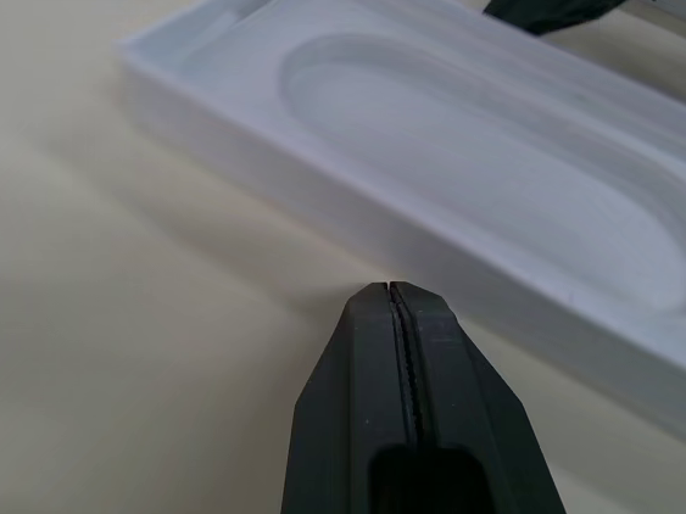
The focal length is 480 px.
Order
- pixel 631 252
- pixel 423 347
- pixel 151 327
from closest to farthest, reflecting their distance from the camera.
pixel 423 347 → pixel 151 327 → pixel 631 252

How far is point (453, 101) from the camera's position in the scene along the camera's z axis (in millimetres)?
150

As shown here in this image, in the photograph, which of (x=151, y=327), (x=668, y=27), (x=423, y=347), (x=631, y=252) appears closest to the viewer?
(x=423, y=347)

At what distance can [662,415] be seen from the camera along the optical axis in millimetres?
98

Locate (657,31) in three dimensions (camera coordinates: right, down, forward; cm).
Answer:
(15.5, -11.2, 23.1)

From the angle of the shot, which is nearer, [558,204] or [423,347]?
[423,347]

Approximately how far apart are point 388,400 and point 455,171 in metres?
0.086

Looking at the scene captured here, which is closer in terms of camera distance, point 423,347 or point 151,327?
point 423,347

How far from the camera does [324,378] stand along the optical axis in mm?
67

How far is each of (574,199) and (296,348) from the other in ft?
0.302

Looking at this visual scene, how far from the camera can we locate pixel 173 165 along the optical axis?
0.116 metres

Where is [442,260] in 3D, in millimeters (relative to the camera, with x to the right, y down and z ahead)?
(22, 1, 104)

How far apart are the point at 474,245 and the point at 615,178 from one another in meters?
0.070

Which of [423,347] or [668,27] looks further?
[668,27]

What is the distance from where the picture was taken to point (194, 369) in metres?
0.090

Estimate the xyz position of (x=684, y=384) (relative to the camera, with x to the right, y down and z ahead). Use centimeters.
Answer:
(6.9, 2.6, 9.6)

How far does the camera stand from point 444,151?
137 millimetres

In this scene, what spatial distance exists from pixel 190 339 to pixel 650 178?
14.1cm

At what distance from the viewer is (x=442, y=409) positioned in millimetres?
60

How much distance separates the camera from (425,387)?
0.063 m

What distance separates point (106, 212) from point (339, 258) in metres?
0.053

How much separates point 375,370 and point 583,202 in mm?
101

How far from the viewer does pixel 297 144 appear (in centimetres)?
10.7
